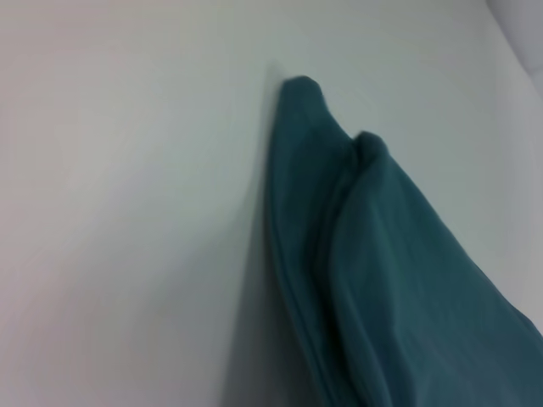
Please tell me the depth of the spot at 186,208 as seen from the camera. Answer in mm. 199
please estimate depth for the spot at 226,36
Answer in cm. 26.0
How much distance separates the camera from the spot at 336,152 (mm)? 304
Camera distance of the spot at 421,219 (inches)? 14.1
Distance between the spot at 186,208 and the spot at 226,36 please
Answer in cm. 10.6
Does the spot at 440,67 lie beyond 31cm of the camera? yes
